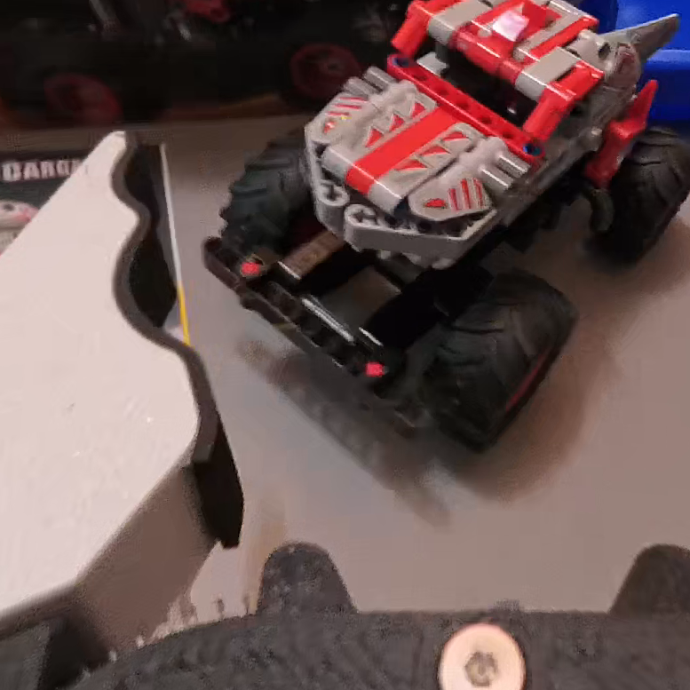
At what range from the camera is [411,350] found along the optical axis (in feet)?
0.723

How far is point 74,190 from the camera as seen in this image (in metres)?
0.112

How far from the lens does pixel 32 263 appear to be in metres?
0.100

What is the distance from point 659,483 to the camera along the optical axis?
9.52 inches

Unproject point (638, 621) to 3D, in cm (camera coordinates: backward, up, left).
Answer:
(-5.6, -2.0, -2.2)

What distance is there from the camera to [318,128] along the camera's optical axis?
0.605 feet

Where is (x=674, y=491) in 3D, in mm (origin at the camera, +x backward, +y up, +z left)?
(-240, -47, -111)

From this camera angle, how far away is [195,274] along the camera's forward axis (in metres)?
0.273

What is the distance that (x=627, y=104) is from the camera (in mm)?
223

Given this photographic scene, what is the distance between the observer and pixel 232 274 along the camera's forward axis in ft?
0.733

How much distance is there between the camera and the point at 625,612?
60 mm

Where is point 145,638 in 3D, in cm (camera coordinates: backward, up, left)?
(-8.0, -2.5, 1.7)
